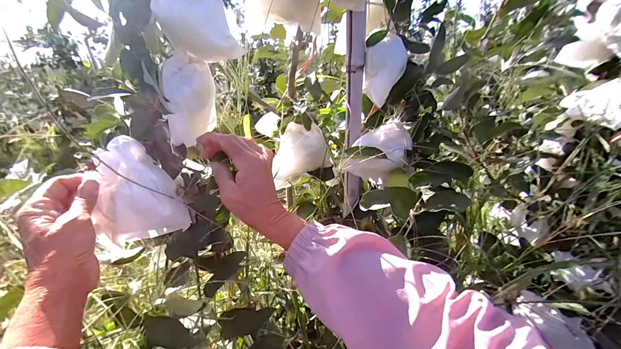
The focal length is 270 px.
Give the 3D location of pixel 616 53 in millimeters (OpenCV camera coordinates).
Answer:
(640, -253, 561)

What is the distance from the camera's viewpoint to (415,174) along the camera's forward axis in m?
0.380

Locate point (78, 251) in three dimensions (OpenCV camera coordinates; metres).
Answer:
(-0.216, 0.072, 0.251)

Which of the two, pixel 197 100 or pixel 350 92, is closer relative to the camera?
pixel 197 100

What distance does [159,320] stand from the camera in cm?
35.5

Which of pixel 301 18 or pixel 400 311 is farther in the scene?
pixel 301 18

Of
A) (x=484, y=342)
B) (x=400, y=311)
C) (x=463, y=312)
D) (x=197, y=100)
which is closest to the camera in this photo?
(x=484, y=342)

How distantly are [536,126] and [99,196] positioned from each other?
831mm

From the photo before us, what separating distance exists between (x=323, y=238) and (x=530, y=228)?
532 mm

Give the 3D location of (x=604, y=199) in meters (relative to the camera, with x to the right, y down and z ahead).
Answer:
(0.525, 0.044, 0.480)

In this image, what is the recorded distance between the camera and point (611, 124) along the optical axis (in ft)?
1.773

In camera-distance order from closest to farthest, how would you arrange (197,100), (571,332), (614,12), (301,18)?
(197,100) < (301,18) < (571,332) < (614,12)

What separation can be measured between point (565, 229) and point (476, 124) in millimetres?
265

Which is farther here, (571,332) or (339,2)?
(571,332)

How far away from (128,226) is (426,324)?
343mm

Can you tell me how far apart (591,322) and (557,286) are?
68 mm

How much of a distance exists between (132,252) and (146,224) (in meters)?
0.074

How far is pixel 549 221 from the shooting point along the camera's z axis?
52.4cm

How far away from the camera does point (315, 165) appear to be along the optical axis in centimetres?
60.6

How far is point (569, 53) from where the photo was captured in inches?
25.53

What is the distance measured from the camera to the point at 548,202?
1.664ft

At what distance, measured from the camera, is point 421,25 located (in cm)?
43.5

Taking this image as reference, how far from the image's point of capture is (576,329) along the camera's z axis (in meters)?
0.463
